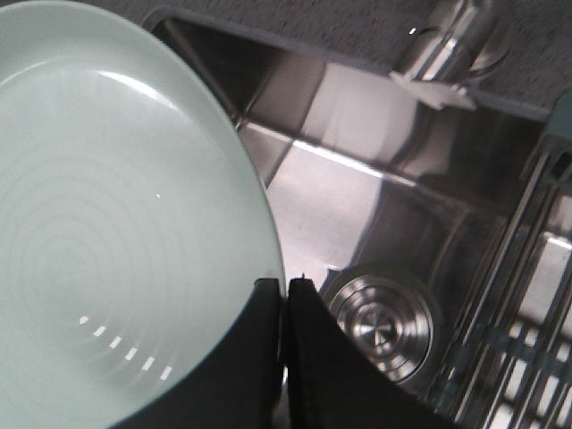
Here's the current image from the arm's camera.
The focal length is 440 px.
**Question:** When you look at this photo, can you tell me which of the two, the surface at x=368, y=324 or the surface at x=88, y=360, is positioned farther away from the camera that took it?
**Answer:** The surface at x=368, y=324.

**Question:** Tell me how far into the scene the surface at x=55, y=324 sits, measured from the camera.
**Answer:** 0.17 m.

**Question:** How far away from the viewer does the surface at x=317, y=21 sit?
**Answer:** 0.37 m.

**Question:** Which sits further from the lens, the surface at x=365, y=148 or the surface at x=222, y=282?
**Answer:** The surface at x=365, y=148.

